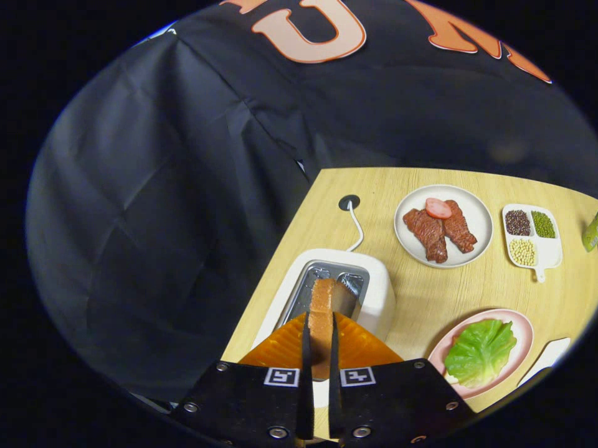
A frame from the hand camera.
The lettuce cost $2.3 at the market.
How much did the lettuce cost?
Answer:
$2.3
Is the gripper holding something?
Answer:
Yes, it is.
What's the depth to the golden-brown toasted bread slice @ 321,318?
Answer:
about 12.4 centimetres
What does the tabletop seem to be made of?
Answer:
Light-coloured wood
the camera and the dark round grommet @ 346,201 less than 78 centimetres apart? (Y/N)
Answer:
Y
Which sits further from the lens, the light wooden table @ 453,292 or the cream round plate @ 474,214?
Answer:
the cream round plate
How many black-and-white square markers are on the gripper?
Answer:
There are two markers on the gripper.
